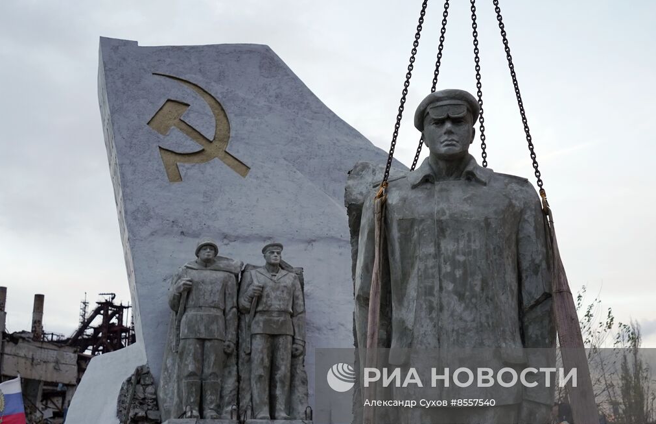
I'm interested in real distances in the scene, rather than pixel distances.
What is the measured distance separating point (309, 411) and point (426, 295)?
472 cm

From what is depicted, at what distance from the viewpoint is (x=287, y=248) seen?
906 centimetres

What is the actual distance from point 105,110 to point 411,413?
7.36 meters

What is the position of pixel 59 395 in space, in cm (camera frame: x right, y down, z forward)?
(-751, 511, 2403)

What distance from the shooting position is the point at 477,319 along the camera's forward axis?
131 inches

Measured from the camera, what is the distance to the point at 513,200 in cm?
355

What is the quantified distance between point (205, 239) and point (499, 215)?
581 cm

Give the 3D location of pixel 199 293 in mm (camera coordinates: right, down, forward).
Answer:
(-1173, 742, 7878)

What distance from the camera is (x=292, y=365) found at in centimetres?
799

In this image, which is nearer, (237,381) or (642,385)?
(237,381)

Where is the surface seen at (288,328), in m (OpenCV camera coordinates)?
(-0.37, 1.07, 7.92)

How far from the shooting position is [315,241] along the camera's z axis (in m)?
9.14

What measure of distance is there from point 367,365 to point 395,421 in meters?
0.24

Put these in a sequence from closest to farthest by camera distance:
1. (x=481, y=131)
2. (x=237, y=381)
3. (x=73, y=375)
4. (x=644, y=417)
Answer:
(x=481, y=131) → (x=237, y=381) → (x=644, y=417) → (x=73, y=375)

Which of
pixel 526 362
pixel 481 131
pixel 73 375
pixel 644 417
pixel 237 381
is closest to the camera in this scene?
pixel 526 362

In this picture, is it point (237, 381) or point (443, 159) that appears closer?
point (443, 159)

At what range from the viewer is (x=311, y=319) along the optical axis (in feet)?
28.6

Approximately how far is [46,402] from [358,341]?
22.2 m

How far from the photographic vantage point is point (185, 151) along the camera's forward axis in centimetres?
936

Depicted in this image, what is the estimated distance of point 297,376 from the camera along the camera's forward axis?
7.97 meters

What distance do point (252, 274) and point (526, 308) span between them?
16.0 feet

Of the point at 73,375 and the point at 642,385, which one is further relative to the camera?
the point at 73,375

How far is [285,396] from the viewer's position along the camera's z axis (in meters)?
7.77
